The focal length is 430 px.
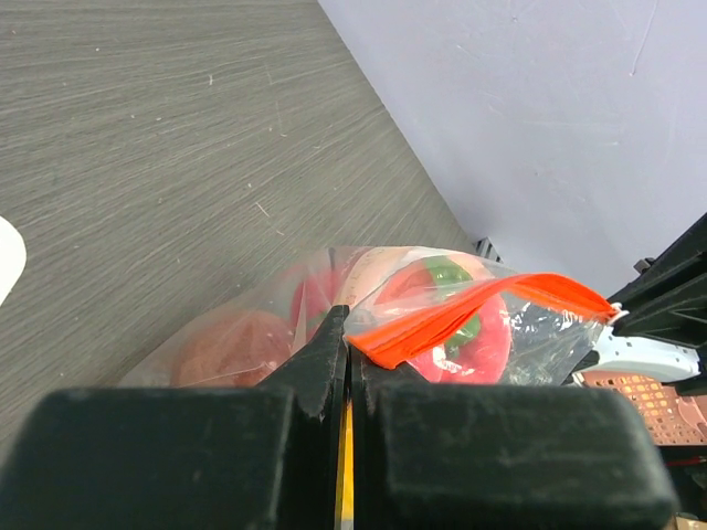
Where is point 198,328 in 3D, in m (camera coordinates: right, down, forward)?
(-0.108, 0.043, 0.302)

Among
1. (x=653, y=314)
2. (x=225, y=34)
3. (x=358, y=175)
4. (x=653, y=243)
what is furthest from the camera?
(x=653, y=243)

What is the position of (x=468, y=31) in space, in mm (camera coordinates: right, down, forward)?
(174, -357, 651)

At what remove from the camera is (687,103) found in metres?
0.595

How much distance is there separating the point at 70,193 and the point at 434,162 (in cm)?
60.7

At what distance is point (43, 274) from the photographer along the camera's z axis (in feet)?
0.807

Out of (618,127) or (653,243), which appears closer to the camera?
(618,127)

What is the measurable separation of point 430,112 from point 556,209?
27.0 cm

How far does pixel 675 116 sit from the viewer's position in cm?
60.8

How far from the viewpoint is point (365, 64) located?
719mm

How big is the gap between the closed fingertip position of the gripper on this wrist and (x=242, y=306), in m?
0.206

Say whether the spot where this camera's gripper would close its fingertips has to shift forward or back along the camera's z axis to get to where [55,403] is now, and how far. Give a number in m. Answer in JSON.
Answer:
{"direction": "back", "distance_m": 0.115}

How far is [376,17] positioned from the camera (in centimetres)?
68.7

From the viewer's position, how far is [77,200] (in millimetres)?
277

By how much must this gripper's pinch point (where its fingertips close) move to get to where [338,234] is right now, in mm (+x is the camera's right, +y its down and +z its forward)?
(-14, -52, 321)

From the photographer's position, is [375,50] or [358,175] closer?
[358,175]

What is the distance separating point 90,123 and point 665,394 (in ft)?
3.315

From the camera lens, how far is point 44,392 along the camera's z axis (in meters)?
0.226

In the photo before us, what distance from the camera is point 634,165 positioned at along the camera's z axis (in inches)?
25.83

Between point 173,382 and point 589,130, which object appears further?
point 589,130

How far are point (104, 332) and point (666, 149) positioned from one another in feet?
2.449

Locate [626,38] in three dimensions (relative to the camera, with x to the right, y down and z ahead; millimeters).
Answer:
(373, -313, 585)

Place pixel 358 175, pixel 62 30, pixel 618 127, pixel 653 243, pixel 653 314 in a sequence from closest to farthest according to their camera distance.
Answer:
pixel 653 314 < pixel 62 30 < pixel 358 175 < pixel 618 127 < pixel 653 243

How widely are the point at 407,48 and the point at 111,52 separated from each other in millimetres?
485

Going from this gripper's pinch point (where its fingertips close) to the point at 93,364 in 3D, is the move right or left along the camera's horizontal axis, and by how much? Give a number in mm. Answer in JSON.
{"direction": "left", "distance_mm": 148}

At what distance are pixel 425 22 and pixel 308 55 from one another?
219 millimetres

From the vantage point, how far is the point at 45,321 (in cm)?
23.8
